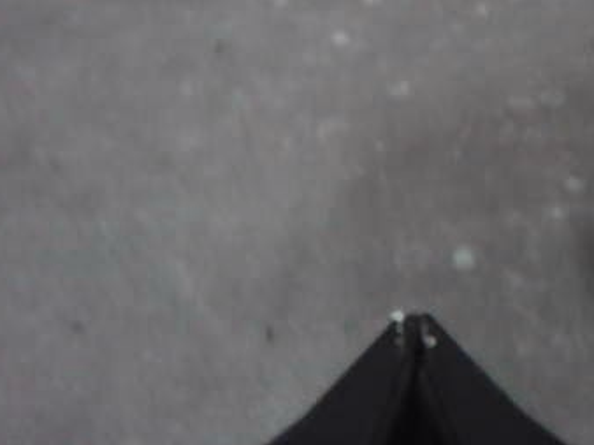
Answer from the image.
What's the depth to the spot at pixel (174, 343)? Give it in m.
About 0.310m from the camera.
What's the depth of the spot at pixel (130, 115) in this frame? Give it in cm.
Depth: 45.3cm.
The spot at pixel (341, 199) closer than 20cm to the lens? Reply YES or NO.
NO
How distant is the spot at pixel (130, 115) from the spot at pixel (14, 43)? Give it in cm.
Best guess: 14.3cm.
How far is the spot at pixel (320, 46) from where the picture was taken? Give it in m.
Maybe 0.504m.
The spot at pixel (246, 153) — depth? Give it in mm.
Maybe 411mm.
